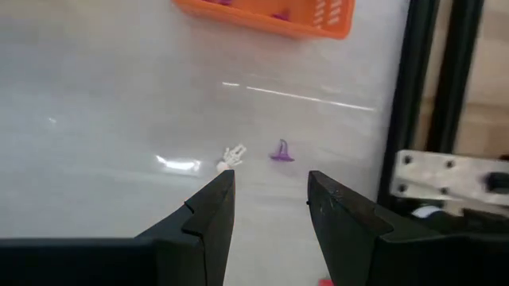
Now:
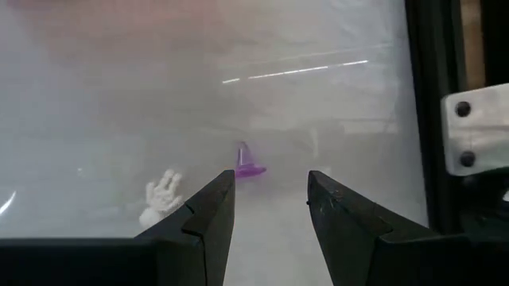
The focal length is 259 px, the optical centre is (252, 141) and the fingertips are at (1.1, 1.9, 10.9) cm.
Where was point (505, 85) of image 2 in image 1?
[431, 153]
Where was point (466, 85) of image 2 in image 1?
[413, 146]
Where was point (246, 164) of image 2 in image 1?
[284, 153]
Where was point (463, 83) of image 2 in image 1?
[411, 145]
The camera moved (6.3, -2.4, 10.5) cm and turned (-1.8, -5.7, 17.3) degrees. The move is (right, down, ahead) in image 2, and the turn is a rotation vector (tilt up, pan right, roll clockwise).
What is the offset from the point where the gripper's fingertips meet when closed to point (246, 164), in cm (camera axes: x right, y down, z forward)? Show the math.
Match in image 1: (284, 153)
Lens distortion: small
Corrected for the turn = (284, 153) rotated by (1.8, 5.7, -17.3) degrees = (311, 131)
Parallax in x = 311 - 246 = 65 px
Pixels from centre = 311 - 252 = 59 px
Depth = (focal length · move right - pixels from centre · move ahead) / parallax = (259 · 6.3 - 59 · 10.5) / 65 = (1631.7 - 619.5) / 65 = 1012.2 / 65 = 15.6 cm
Right of the camera = (x - centre x) · depth / focal length = (246 - 252) · 15.6 / 259 = -0.4 cm
Down from the camera = (y - centre y) · depth / focal length = (164 - 141) · 15.6 / 259 = 1.4 cm
Offset = (right, down, depth) - fingertips = (-0.4, 1.4, 15.6) - (1.1, 1.9, 10.9) = (-1.5, -0.5, 4.7) cm
Between the fingers? no
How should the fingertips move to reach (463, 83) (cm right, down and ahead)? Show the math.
Match in image 1: (411, 145)
Lens distortion: small, but the parallax is too slight for a reliable depth
Estimated depth ≈ 15.3 cm
Right of the camera ≈ 12.6 cm
Down from the camera ≈ -3.5 cm
Offset = (right, down, depth) - fingertips = (12.6, -3.5, 15.3) - (1.1, 1.9, 10.9) = (11.5, -5.4, 4.4) cm
Between the fingers? no
